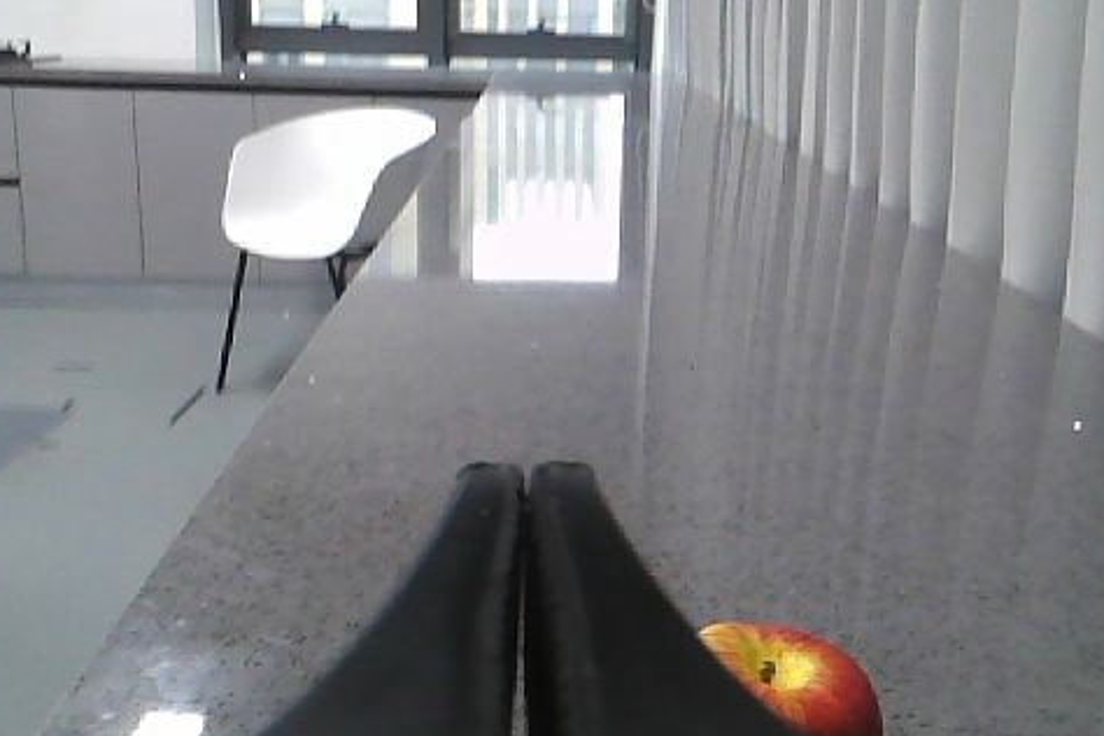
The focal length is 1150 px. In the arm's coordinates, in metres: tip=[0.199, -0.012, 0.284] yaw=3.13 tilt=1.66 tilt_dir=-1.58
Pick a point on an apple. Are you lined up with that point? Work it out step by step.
Apple: pixel (800, 681)
Where the gripper would land if lowered straight down: below the picture
Offset right in the picture ≈ 0.093 m
Offset up in the picture ≈ 0.209 m
Picture right, in the arm's axes = (cos(yaw), sin(yaw)) = (cos(3.13), sin(3.13)) = (-1.000, 0.012)
Picture up, in the arm's axes = (-sin(yaw), cos(yaw)) = (-0.012, -1.000)
Move = offset right * picture right + offset up * picture up = 0.093 * (-1.000, 0.012) + 0.209 * (-0.012, -1.000) = (-0.096, -0.208) m
Target = tip + move = (0.199, -0.012) + (-0.096, -0.208) = (0.103, -0.220) m
Distance to move = sqrt((-0.096)^2 + (-0.208)^2) = 0.229 m
Lined up (within 0.02 m)? 0.229 >= 0.02, so no
